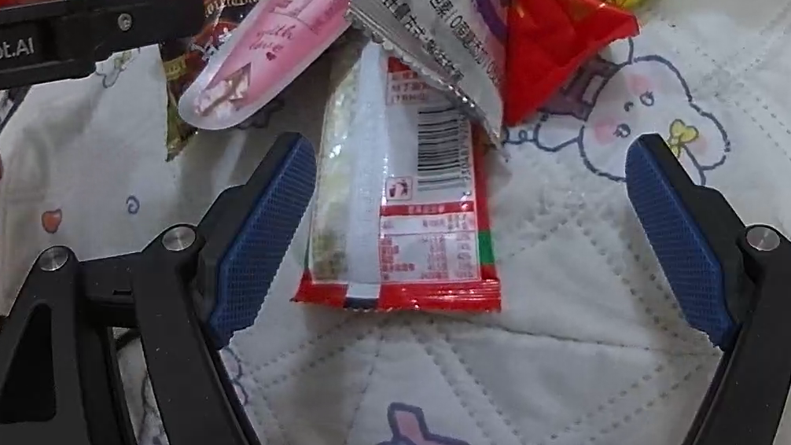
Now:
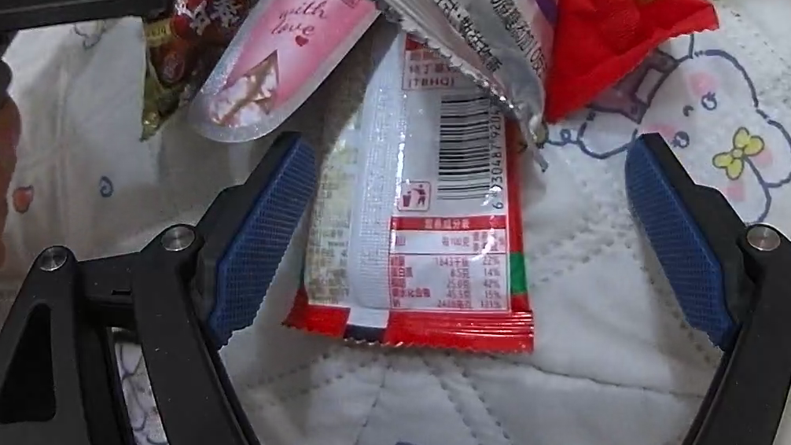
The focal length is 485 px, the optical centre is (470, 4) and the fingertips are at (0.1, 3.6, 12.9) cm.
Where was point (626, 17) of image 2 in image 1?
[564, 33]
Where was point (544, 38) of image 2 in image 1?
[496, 53]
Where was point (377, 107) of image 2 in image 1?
[366, 118]
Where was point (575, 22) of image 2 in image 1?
[523, 40]
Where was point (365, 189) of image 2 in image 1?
[357, 185]
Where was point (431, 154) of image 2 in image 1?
[411, 154]
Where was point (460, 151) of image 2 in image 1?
[435, 151]
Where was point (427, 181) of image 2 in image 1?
[409, 176]
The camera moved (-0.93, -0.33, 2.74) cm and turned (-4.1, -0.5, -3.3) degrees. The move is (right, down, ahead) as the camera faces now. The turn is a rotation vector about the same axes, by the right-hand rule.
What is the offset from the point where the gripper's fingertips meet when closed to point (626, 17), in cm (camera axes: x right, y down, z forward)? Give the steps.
In image 1: (564, 33)
Lens distortion: small
Without the rotation = (564, 33) rotated by (4.1, 0.5, 3.3) degrees = (567, 4)
Disparity in x = 567 − 626 = -59 px
Pixels from centre = 567 − 470 = 97 px
Depth = (focal length × move right − pixels from centre × move ahead) / disparity = (485 × (-0.93) − 97 × 2.74) / (-59) = (-451.05 − 265.78) / (-59) = -716.83 / (-59) = 12.1 cm
Right of the camera ≈ 4.1 cm
Down from the camera ≈ 0.3 cm
Offset = (right, down, depth) − fingertips = (4.1, 0.3, 12.1) − (0.1, 3.6, 12.9) = (4.0, -3.3, -0.8) cm
If I closed now, would that point be between the fingertips? no
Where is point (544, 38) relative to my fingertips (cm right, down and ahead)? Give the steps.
In image 1: (496, 53)
Lens distortion: small
Without the rotation = (496, 53) rotated by (4.1, 0.5, 3.3) degrees = (498, 20)
Disparity in x = 498 − 544 = -46 px
Pixels from centre = 498 − 470 = 28 px
Depth = (focal length × move right − pixels from centre × move ahead) / disparity = (485 × (-0.93) − 28 × 2.74) / (-46) = (-451.05 − 76.72) / (-46) = -527.77 / (-46) = 11.5 cm
Right of the camera = (x − centre x) × depth / focal length = (544 − 470) × 11.5 / 485 = 1.8 cm
Down from the camera = (y − centre y) × depth / focal length = (38 − 4) × 11.5 / 485 = 0.8 cm
Offset = (right, down, depth) − fingertips = (1.8, 0.8, 11.5) − (0.1, 3.6, 12.9) = (1.7, -2.8, -1.4) cm
If I closed now, would that point be between the fingertips? no
